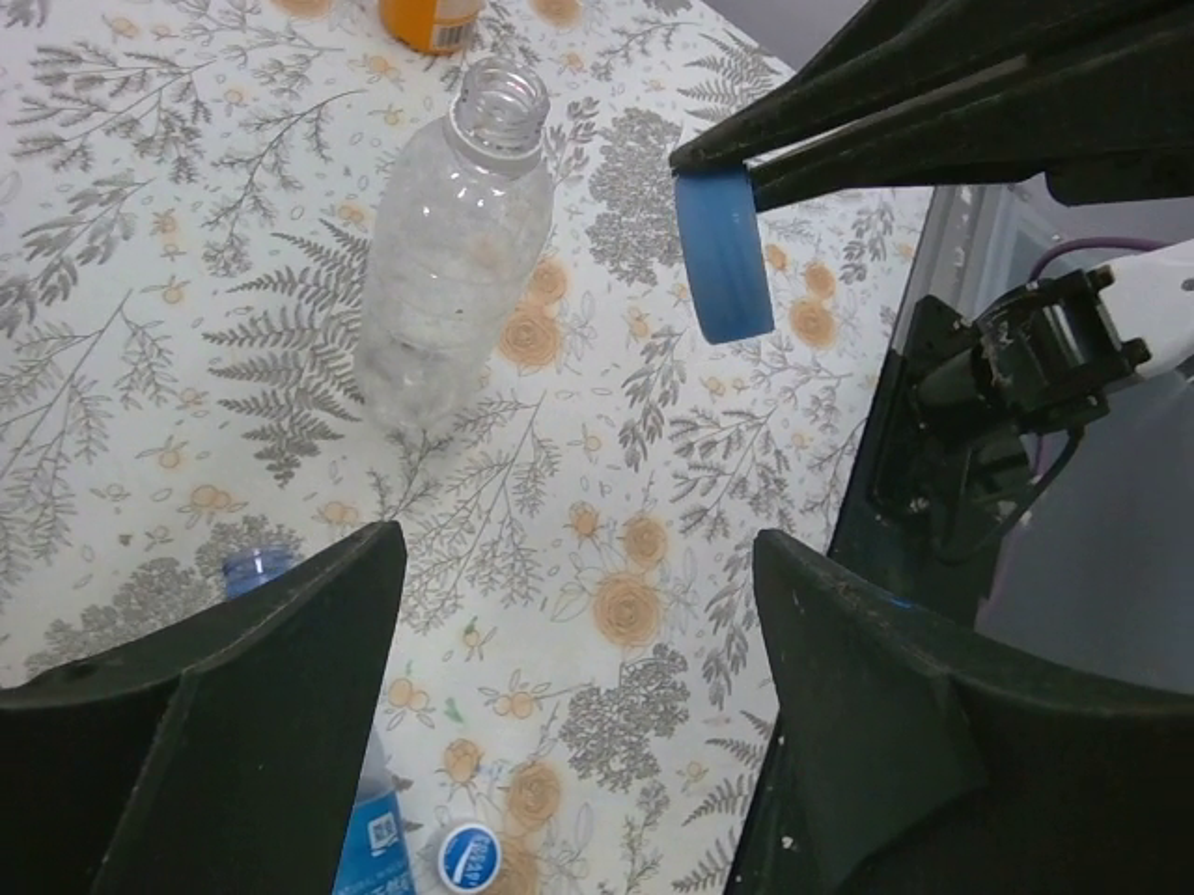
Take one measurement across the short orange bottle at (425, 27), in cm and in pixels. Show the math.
Actual span: about 5.5 cm
Edges: (387, 27), (472, 27)
Span in the image = 472 - 387 = 85 px
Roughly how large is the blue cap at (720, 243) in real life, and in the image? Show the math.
Actual span: about 2.9 cm
Edges: (709, 171), (737, 341)
Span in the image = sqrt((737 - 709)^2 + (341 - 171)^2) = 172 px
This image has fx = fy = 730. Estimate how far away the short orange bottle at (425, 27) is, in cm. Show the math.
Depth = focal length * actual span / span in the image = 730 * 5.5 / 85 = 47.2 cm
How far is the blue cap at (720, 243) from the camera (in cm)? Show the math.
Depth = focal length * actual span / span in the image = 730 * 2.9 / 172 = 12.3 cm
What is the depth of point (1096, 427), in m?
0.610
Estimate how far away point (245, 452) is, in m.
0.359
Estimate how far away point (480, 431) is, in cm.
40.8
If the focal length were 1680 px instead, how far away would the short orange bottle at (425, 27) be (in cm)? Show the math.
Depth = focal length * actual span / span in the image = 1680 * 5.5 / 85 = 108.7 cm
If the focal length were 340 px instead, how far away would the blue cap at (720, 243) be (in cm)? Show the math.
Depth = focal length * actual span / span in the image = 340 * 2.9 / 172 = 5.7 cm
